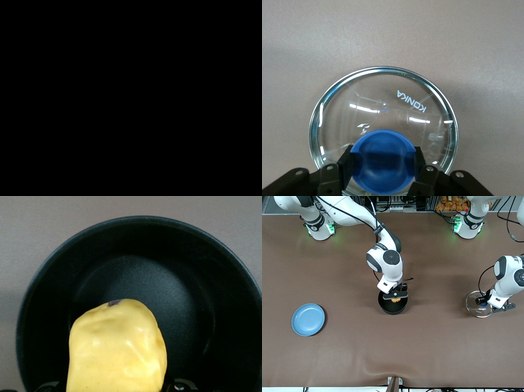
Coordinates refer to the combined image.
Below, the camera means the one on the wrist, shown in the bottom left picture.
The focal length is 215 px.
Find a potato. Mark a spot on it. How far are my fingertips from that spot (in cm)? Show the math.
Where the fingertips would meet: pixel (122, 367), depth ~ 16.4 cm
Potato: pixel (117, 361), depth ~ 10.4 cm
Ahead = object depth - fingertip depth = 10.4 - 16.4 = -6.0 cm
Right of the fingertips ~ 0.2 cm
Down from the fingertips ~ -2.5 cm
Straight-line distance = sqrt(ahead**2 + right**2 + down**2) = sqrt((-6.0)**2 + 0.2**2 + (-2.5)**2) = 6.5 cm
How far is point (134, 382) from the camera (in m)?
0.103
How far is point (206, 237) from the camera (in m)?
0.139
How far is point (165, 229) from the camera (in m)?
0.146
